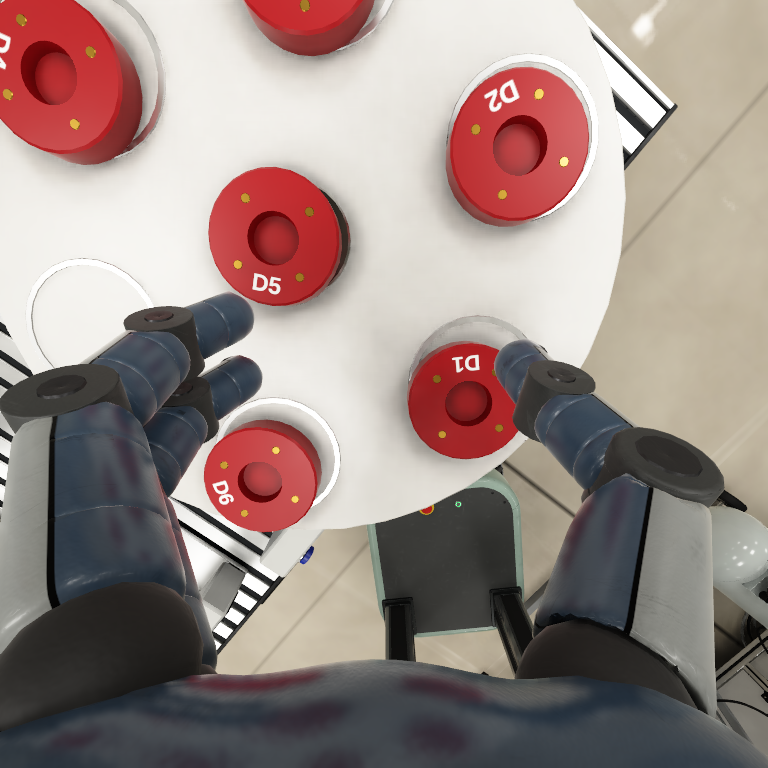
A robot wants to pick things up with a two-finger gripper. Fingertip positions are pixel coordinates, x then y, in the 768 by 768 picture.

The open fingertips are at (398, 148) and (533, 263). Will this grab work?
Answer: No

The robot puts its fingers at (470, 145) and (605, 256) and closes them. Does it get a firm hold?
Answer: No

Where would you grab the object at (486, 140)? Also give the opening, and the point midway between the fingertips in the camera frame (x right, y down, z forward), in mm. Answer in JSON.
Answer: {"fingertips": [[443, 91], [572, 221]], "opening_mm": 78, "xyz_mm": [54, -97, 158]}

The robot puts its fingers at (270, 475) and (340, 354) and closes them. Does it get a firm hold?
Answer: No

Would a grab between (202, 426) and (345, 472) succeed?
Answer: Yes

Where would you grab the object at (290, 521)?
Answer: [[202, 429], [330, 512]]

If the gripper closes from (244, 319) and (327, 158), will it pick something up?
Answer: Yes

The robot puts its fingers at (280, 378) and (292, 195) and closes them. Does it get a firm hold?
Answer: No

